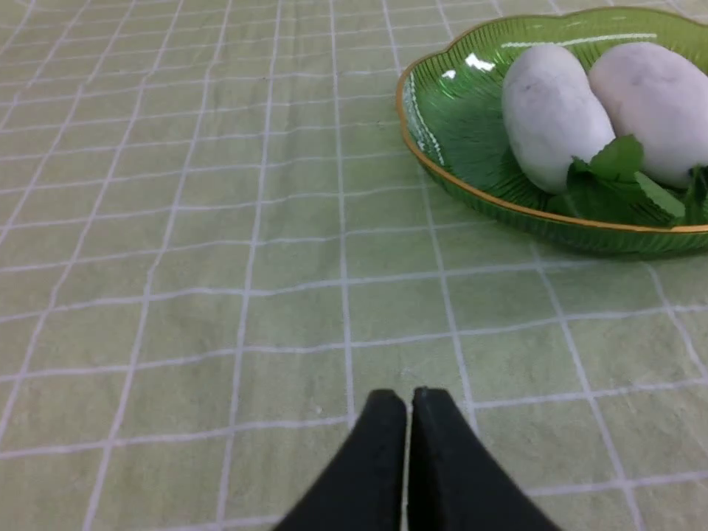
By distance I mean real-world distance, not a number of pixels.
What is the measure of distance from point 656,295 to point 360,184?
0.573 ft

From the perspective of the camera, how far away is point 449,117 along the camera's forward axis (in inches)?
16.19

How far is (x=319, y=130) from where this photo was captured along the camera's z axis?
443 mm

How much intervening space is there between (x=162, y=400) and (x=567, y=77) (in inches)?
10.06

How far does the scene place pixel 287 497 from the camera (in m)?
0.243

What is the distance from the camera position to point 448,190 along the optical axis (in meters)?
0.338

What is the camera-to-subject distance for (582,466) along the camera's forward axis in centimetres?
23.9

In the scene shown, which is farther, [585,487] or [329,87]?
[329,87]

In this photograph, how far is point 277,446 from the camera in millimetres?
260

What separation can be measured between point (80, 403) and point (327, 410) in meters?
0.105

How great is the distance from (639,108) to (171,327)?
0.259 metres

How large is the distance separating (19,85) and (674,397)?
515mm

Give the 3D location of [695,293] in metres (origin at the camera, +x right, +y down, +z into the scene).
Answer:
(0.156, 0.013, 0.297)

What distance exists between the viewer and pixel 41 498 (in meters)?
0.255

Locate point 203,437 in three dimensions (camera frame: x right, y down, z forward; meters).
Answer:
(-0.059, 0.068, 0.267)

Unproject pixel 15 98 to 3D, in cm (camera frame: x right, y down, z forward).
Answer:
(-25.5, -12.6, 52.3)

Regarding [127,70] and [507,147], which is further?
[127,70]

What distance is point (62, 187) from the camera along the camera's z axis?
42.0 centimetres

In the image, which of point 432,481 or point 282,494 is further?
point 282,494

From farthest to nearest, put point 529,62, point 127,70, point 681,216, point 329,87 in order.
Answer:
point 127,70 > point 329,87 > point 529,62 > point 681,216

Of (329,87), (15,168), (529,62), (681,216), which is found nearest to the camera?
(681,216)

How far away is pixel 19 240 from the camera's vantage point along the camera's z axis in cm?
38.2

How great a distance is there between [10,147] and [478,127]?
31.2 centimetres
